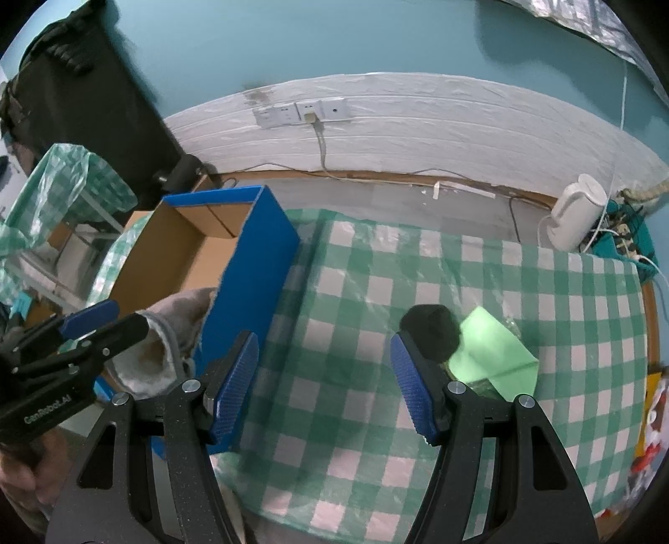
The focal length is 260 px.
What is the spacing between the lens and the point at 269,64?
58.9 centimetres

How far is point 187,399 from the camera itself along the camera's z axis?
6.6cm

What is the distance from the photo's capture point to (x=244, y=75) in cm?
63.8

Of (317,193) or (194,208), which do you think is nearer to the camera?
(194,208)

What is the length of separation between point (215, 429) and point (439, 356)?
0.234 meters

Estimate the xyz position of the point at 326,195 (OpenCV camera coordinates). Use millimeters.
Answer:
(10, -282, 932)

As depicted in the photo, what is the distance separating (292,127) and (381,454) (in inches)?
36.54

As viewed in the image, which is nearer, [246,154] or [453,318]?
[453,318]

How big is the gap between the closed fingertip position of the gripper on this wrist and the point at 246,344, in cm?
4.4

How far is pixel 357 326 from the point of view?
0.296 m

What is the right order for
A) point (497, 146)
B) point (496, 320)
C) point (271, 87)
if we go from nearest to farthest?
point (496, 320), point (497, 146), point (271, 87)

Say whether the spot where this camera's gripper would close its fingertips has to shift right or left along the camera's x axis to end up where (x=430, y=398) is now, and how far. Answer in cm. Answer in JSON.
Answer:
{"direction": "right", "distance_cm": 3.3}

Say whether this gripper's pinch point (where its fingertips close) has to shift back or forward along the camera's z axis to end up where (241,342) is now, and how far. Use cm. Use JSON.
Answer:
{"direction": "back", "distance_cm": 2.8}

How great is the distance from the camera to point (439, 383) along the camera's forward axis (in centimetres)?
7.6

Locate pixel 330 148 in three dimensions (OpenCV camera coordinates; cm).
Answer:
(2.6, -43.8, 84.9)

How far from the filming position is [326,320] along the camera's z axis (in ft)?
0.988

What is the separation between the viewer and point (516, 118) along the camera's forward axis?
0.484 m

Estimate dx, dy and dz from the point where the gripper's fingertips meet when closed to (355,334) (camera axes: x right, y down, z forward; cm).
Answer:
(3.6, 3.7, 16.2)

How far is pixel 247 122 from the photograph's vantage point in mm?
825

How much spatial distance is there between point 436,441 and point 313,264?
285 mm

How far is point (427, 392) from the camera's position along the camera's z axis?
73 mm

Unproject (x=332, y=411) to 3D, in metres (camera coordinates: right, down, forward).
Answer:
(0.009, 0.153, 0.254)

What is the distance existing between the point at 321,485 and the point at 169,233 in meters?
0.433

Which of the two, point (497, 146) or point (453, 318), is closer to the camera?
point (453, 318)

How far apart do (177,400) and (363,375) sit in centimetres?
23.7

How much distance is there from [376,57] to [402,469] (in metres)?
0.834

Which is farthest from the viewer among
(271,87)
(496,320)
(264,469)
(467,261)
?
(271,87)
